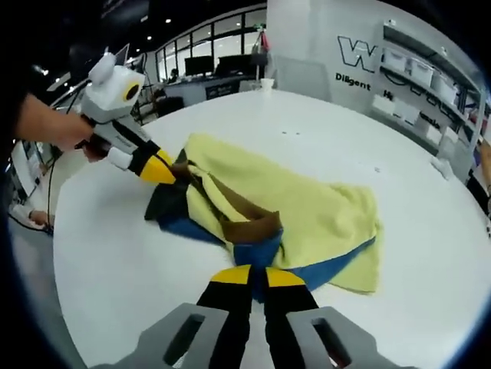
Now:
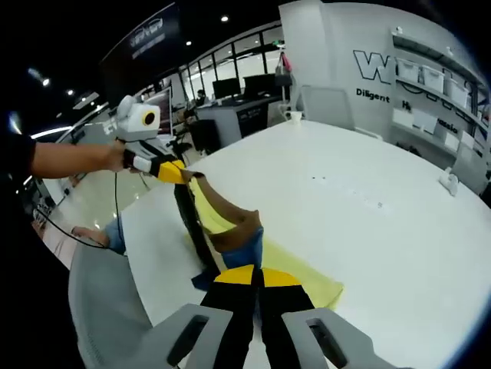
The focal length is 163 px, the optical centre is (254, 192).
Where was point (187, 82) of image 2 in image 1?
[162, 63]
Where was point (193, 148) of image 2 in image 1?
hidden
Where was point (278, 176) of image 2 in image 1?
[235, 130]
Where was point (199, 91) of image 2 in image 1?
[172, 71]
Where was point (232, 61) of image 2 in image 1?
[209, 42]
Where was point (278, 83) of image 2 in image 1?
[253, 61]
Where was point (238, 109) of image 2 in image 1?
[208, 85]
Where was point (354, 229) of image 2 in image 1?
hidden
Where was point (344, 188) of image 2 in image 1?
[327, 147]
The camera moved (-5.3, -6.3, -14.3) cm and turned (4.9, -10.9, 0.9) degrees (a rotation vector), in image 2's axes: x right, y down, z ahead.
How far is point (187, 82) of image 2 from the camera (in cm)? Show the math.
Match in image 1: (162, 63)
Lens distortion: too large to triangulate
Estimated depth ~ 492.6 cm
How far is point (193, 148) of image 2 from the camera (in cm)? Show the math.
Match in image 1: hidden, so can't triangulate
Estimated depth ~ 318.1 cm
